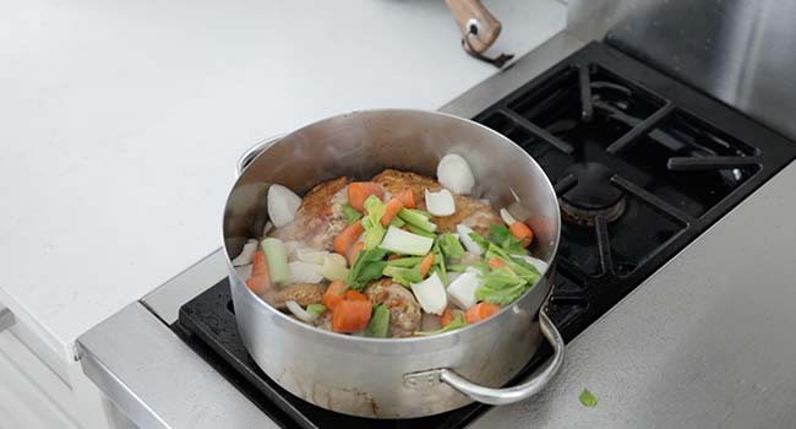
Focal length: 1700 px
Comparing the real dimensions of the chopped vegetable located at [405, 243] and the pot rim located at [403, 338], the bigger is the pot rim.
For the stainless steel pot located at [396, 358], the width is twenty-eight centimetres.
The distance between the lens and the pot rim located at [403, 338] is one hundred thirty-three centimetres.
